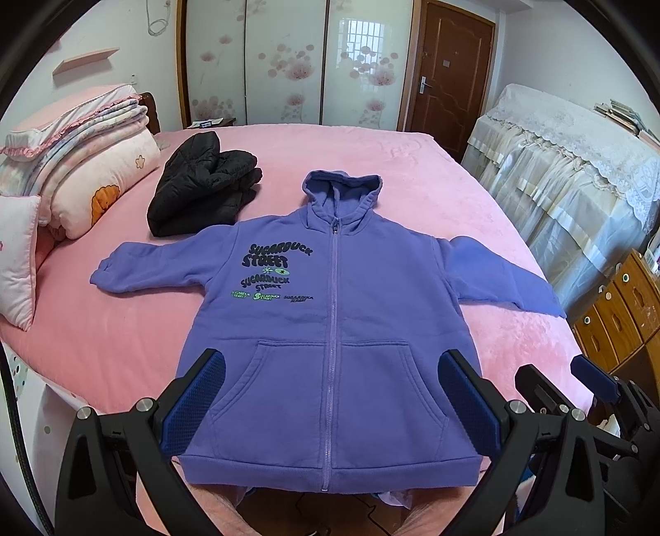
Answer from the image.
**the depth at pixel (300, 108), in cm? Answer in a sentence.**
The picture puts pixel (300, 108) at a depth of 184.5 centimetres.

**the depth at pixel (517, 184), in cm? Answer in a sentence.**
The picture puts pixel (517, 184) at a depth of 109.3 centimetres.

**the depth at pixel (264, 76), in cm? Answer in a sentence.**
The picture puts pixel (264, 76) at a depth of 160.6 centimetres.

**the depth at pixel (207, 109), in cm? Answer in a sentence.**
The picture puts pixel (207, 109) at a depth of 179.0 centimetres.

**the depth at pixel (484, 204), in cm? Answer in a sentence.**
The picture puts pixel (484, 204) at a depth of 76.3 centimetres.

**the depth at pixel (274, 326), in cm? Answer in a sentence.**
The picture puts pixel (274, 326) at a depth of 40.8 centimetres.

